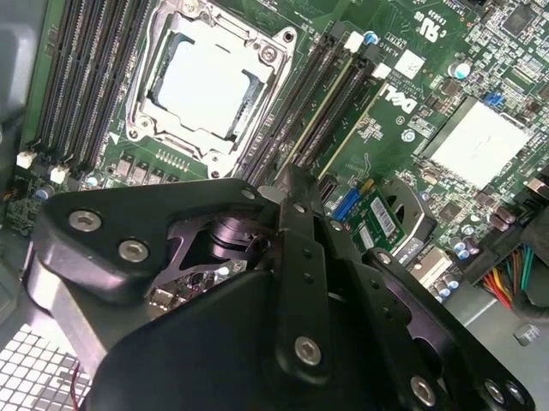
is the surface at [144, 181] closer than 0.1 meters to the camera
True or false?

False.

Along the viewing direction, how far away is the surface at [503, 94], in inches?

7.7 inches.

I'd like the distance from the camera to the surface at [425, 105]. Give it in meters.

0.200 meters.

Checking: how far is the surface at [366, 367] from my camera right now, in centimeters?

7.3 centimeters.

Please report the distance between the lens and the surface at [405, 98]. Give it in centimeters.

19.8 centimeters.

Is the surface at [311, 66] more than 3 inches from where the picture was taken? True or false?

True.

